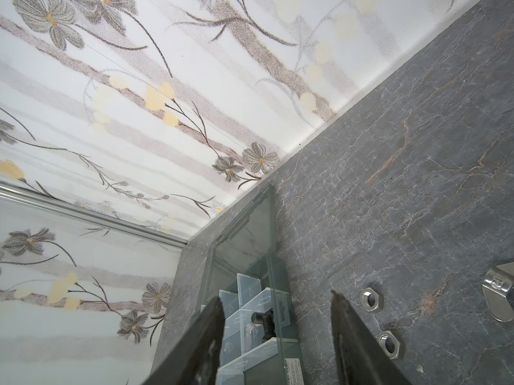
1. If you had to nudge the silver nut near (x=386, y=337) into the gripper's reach, which direction, right or left, in the camera frame would you nudge it?
Left
2. If the image were mistakenly rotated a full 360 degrees, which side of centre would the silver nut near (x=386, y=337) land on, right or left?
Right
